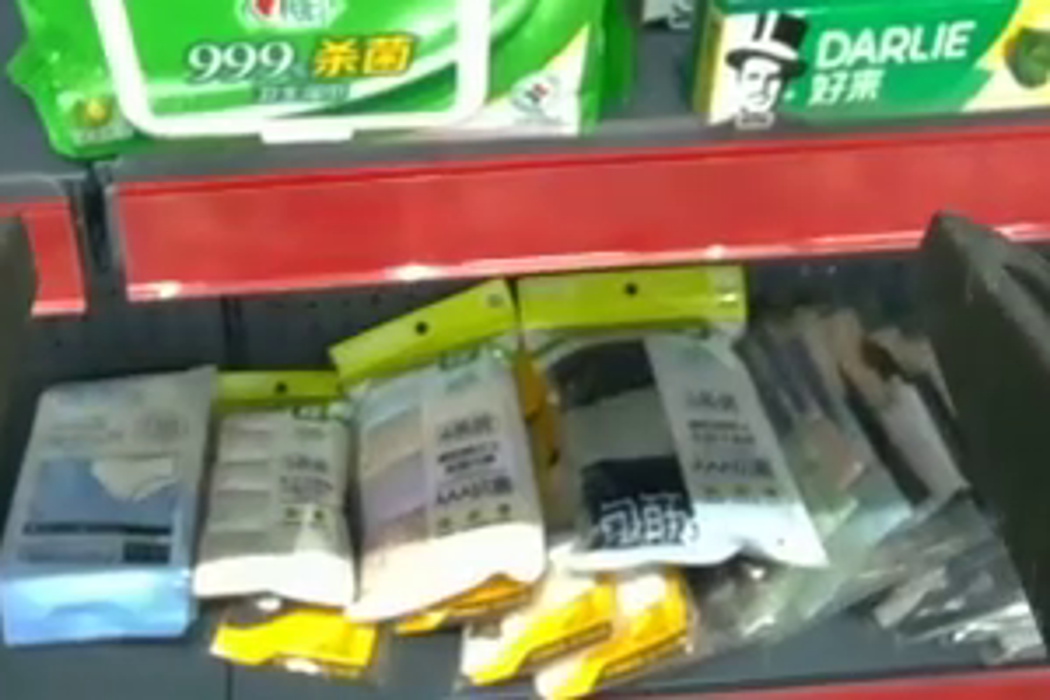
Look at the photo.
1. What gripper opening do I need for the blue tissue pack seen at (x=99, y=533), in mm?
approximately 118 mm
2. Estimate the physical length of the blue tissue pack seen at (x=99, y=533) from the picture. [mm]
approximately 177 mm
